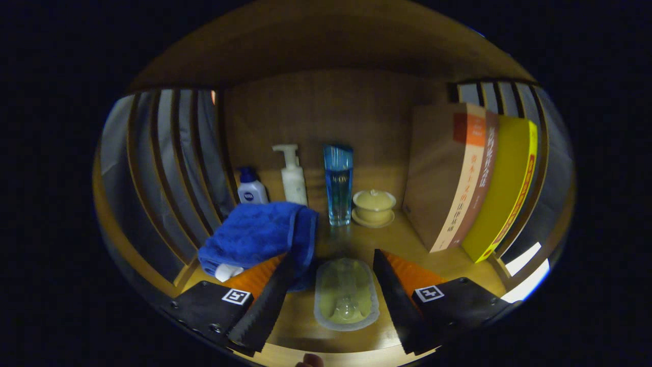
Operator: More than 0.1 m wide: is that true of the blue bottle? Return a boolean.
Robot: False
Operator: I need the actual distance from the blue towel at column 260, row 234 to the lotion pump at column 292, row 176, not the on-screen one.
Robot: 0.159 m.
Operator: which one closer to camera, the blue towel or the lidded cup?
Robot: The blue towel.
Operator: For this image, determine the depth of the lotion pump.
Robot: 0.335 m.
